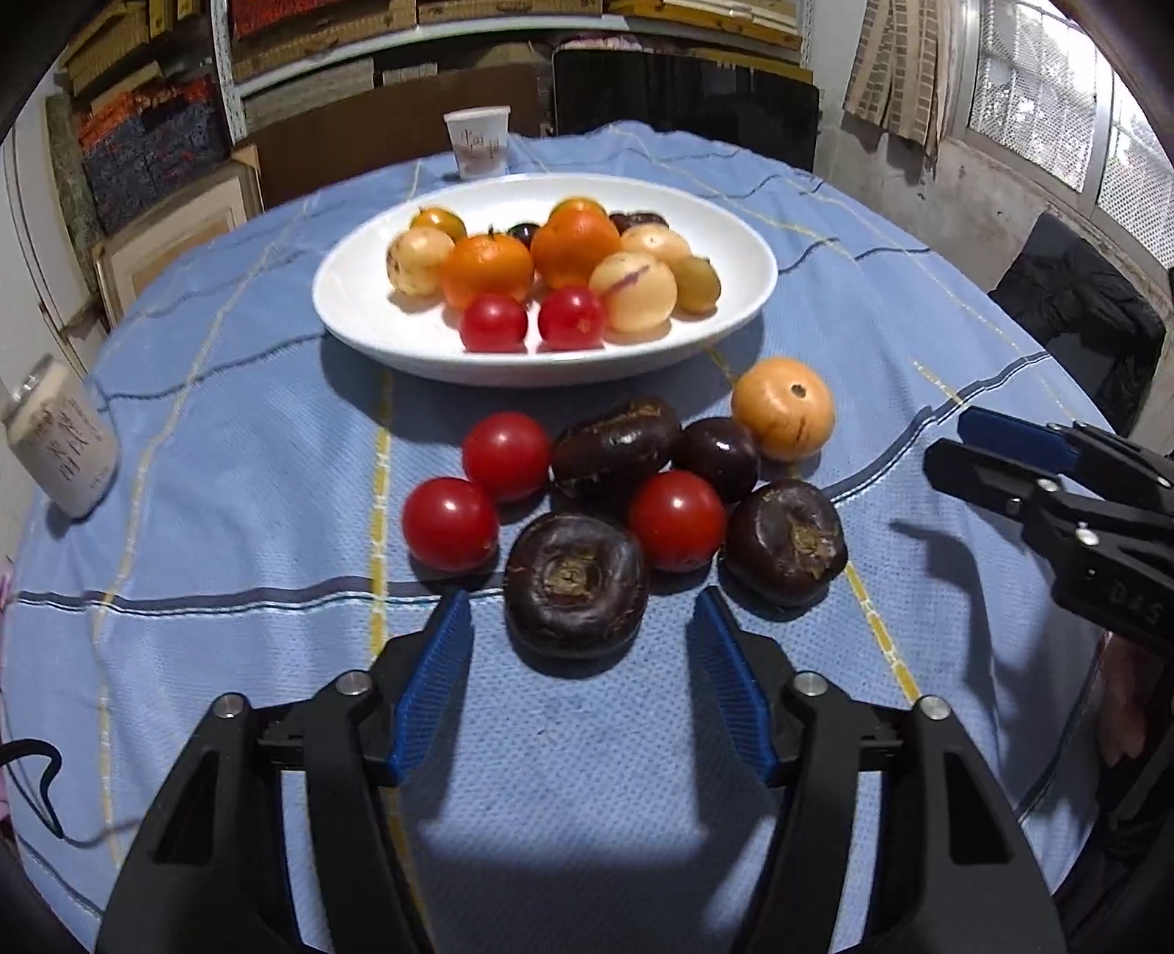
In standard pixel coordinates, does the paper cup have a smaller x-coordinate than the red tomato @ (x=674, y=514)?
yes
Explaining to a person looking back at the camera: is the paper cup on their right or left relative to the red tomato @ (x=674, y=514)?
right
